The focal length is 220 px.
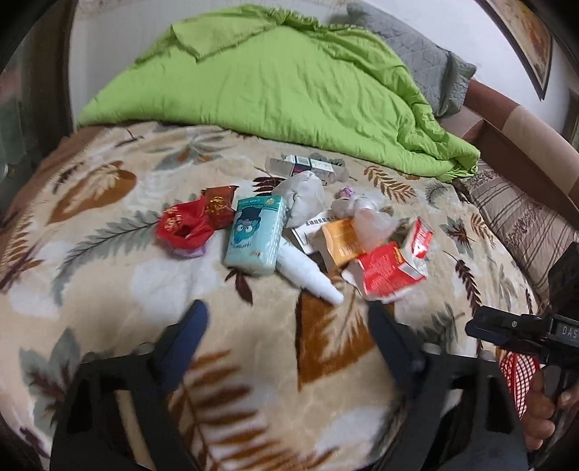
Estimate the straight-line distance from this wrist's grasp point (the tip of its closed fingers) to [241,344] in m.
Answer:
0.075

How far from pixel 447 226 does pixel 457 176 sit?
0.363 meters

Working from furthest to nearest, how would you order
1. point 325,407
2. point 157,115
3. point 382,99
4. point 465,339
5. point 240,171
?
point 382,99, point 157,115, point 240,171, point 465,339, point 325,407

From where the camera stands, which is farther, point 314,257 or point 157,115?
point 157,115

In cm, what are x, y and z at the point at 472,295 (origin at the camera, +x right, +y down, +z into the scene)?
(32.0, 9.3, 28.0)

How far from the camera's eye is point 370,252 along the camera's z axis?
253mm

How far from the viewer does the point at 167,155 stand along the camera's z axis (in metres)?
0.330

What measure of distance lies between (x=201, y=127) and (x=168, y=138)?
84 mm

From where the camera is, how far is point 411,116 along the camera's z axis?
59.8cm

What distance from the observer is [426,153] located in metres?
0.606

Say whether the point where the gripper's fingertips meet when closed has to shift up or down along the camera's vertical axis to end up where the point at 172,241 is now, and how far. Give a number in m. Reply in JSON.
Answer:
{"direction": "up", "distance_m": 0.035}

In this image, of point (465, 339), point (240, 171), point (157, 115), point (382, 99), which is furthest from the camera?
point (382, 99)

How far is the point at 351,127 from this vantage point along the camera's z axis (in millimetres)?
536

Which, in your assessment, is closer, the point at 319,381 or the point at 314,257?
the point at 319,381

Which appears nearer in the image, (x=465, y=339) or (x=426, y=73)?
(x=465, y=339)

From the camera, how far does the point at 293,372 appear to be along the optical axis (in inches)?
6.40

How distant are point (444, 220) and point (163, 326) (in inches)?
22.73

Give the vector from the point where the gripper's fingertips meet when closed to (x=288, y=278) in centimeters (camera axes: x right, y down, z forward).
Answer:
(0.1, 0.3, 9.4)

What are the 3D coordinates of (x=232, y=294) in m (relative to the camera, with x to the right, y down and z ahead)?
(-0.052, 0.049, 0.200)

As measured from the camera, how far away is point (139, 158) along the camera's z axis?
0.307 m

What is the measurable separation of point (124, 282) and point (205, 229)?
4.01 inches

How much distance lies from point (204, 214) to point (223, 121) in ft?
1.013

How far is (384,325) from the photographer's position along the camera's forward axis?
94mm

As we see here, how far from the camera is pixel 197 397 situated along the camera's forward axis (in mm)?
128

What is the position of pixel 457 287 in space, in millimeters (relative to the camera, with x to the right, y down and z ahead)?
(280, 77, 284)

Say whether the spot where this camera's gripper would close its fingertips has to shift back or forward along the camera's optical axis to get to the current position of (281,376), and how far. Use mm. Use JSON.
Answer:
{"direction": "forward", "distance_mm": 28}

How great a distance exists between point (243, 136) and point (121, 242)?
1.155 feet
